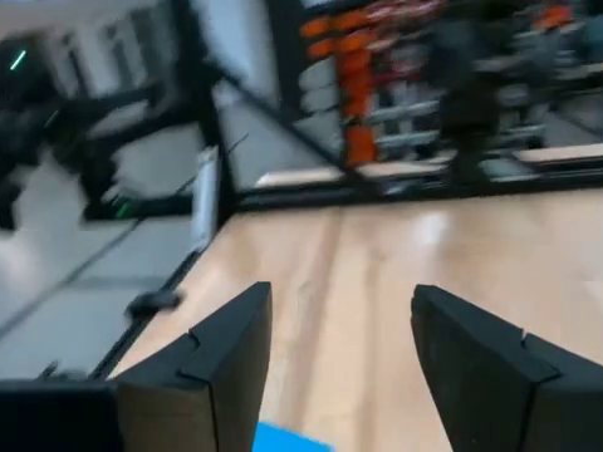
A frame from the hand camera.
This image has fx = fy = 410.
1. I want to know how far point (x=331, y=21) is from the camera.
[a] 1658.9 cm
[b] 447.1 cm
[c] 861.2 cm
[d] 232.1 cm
d
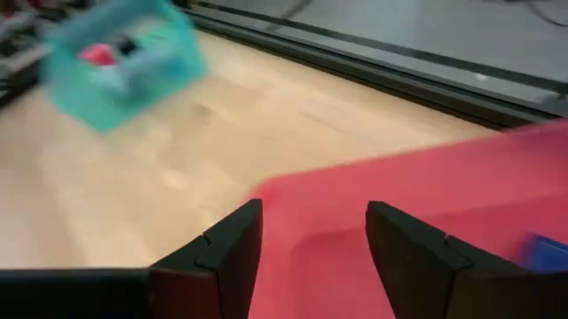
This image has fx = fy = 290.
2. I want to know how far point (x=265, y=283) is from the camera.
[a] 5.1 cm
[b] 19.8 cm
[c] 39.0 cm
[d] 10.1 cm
b
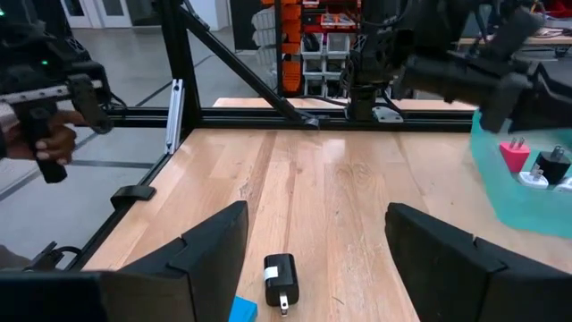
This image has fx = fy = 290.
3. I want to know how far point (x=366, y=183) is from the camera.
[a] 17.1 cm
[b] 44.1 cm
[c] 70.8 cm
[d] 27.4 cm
b
